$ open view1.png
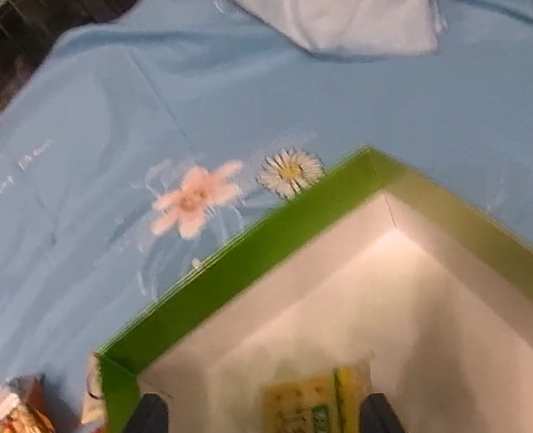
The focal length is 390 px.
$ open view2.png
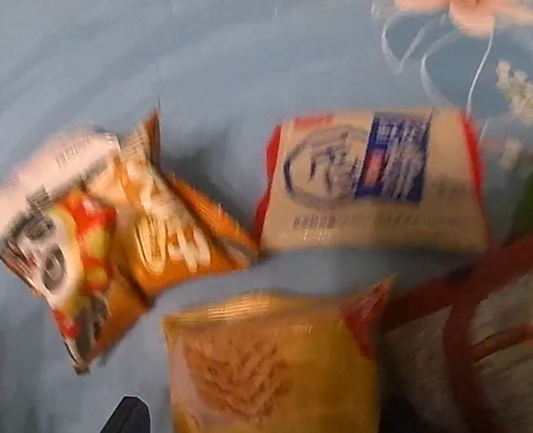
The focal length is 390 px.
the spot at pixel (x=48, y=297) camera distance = 4.6 in
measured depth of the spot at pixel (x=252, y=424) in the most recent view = 3.5 in
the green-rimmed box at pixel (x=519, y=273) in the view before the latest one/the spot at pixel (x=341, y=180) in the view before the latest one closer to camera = The green-rimmed box at pixel (x=519, y=273) in the view before the latest one
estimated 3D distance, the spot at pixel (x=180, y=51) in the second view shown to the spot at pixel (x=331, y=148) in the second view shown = 6.4 in
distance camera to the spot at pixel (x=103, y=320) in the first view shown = 13.1 in
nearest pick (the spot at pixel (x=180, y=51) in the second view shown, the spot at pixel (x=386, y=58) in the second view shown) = The spot at pixel (x=386, y=58) in the second view shown
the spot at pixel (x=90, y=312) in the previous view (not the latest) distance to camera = 13.8 in
